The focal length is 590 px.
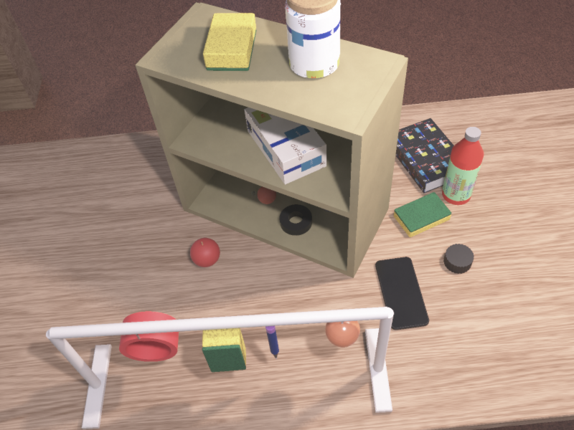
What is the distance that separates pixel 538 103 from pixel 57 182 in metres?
1.214

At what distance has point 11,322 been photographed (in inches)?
47.74

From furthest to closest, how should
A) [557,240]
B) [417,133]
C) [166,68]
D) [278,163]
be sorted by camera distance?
[417,133], [557,240], [278,163], [166,68]

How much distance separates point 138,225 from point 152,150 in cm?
23.2

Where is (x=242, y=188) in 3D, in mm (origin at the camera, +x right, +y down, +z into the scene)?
(-102, -62, 1369)

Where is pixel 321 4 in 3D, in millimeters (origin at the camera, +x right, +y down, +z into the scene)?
(50, -309, 865)

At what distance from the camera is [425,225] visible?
1266mm

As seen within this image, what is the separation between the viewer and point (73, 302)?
1.232m

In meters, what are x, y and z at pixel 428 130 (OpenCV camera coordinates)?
(0.340, -0.204, 1.418)

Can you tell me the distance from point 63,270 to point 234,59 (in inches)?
24.73

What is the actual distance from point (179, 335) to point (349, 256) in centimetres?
37.1

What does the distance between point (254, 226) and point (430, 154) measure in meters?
0.445

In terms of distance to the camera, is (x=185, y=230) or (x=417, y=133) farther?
(x=417, y=133)

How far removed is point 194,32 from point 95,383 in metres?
0.669

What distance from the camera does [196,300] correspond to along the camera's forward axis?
1217 millimetres

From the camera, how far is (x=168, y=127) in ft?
3.786

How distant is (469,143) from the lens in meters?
1.192

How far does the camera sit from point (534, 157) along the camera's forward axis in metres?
1.392

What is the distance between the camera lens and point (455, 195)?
129.7cm

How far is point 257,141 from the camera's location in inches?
45.40

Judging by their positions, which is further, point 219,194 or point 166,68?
point 219,194

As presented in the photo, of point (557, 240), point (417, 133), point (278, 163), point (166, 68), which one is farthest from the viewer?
point (417, 133)
